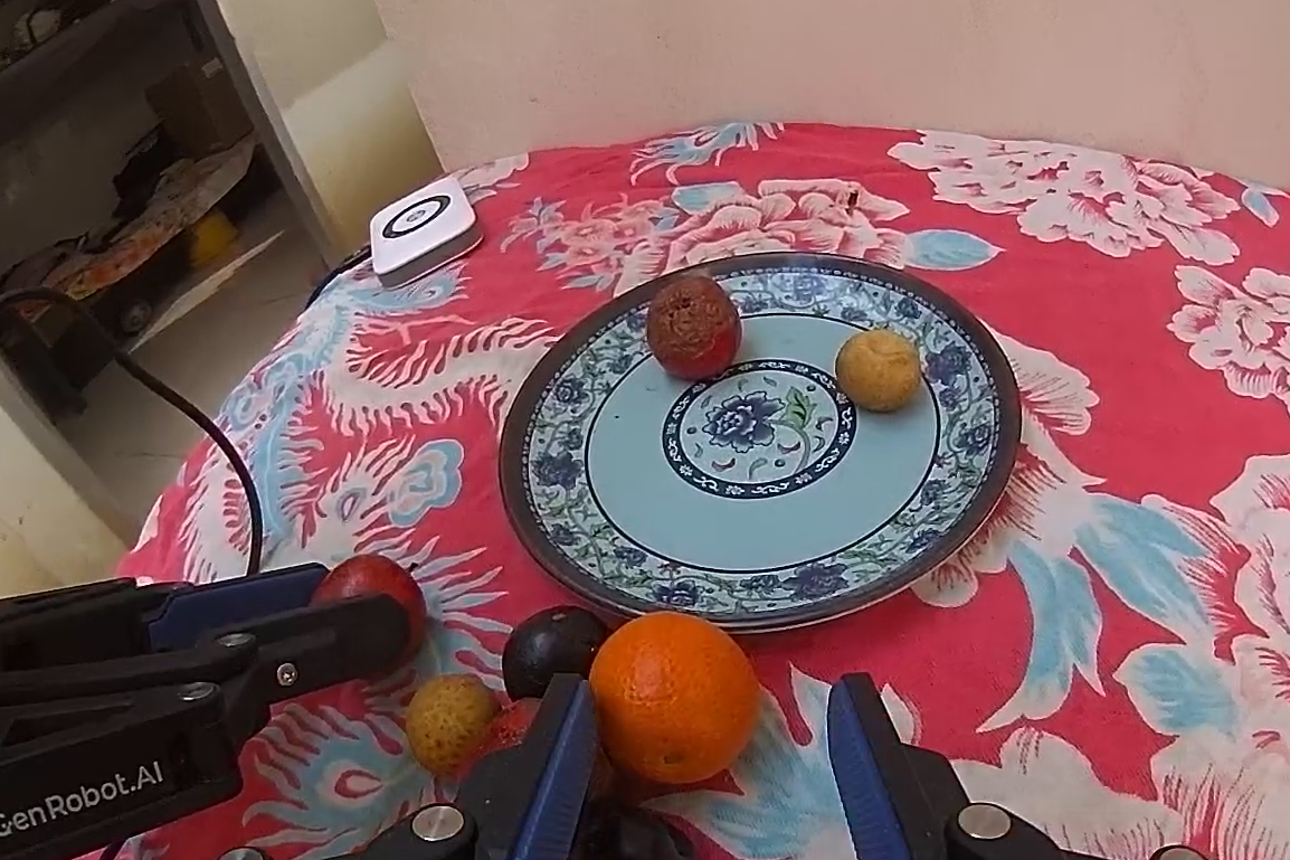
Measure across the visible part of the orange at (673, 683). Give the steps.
Real span ≈ 3.4 cm
Edges: (659, 612), (693, 782)
Apparent span = √((693 − 659)² + (782 − 612)²) = 173 px
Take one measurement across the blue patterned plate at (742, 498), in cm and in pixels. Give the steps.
Real span ≈ 14.5 cm
Edges: (501, 482), (1018, 404)
Apparent span = √((1018 − 501)² + (482 − 404)²) = 523 px
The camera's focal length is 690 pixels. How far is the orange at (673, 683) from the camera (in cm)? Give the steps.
Distance from the camera = focal length × real span ÷ apparent span = 690 × 3.4 ÷ 173 = 13.6 cm
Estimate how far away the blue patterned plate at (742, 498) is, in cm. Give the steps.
Distance from the camera = focal length × real span ÷ apparent span = 690 × 14.5 ÷ 523 = 19.1 cm
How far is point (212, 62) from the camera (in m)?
1.810
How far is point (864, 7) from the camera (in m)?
0.266
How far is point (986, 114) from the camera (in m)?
0.294
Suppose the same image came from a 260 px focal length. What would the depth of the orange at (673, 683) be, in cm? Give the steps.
Distance from the camera = focal length × real span ÷ apparent span = 260 × 3.4 ÷ 173 = 5.1 cm
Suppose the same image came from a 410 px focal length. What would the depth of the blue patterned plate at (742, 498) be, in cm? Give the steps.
Distance from the camera = focal length × real span ÷ apparent span = 410 × 14.5 ÷ 523 = 11.4 cm
